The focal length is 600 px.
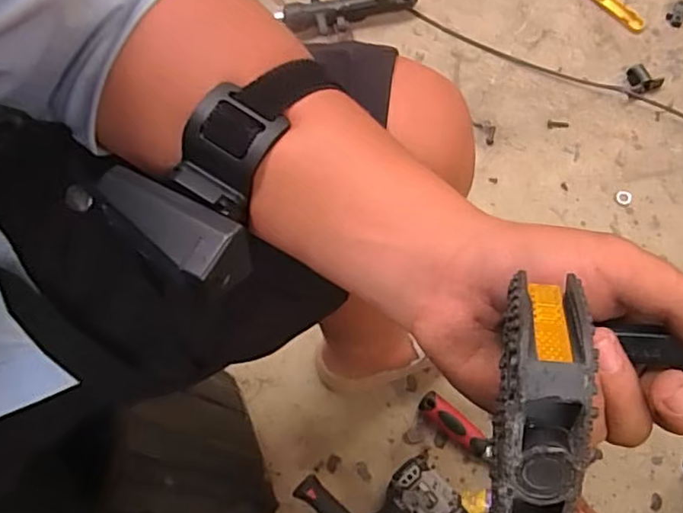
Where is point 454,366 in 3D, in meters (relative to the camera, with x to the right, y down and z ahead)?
(0.048, 0.046, 0.242)

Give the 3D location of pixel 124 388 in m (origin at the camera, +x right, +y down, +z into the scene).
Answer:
(-0.132, 0.084, 0.417)

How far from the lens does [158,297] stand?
0.378 m

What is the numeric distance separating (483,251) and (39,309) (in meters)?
0.267

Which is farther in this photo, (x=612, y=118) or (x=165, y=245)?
(x=612, y=118)

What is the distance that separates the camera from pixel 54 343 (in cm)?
38.7

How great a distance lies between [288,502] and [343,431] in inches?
4.45

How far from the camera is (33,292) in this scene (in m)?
0.379

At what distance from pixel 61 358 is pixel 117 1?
0.687 feet

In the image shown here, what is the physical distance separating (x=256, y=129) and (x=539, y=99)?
79.3 cm

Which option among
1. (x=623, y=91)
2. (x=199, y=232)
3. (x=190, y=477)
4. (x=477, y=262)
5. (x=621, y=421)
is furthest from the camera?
(x=623, y=91)

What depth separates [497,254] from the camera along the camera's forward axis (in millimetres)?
230

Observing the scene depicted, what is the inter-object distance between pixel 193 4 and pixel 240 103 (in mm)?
63

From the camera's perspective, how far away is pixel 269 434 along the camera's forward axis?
2.811 feet

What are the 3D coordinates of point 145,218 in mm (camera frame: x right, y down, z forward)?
(-81, -16, 284)

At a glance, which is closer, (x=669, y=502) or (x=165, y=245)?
(x=165, y=245)

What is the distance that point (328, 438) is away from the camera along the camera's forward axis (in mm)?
837

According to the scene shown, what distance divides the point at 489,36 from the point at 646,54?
0.274 m

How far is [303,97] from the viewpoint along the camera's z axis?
11.32 inches

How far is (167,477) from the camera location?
586 mm

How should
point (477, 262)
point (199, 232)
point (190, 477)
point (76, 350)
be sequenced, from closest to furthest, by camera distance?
point (477, 262), point (199, 232), point (76, 350), point (190, 477)

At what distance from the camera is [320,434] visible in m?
0.842

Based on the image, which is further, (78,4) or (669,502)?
(669,502)
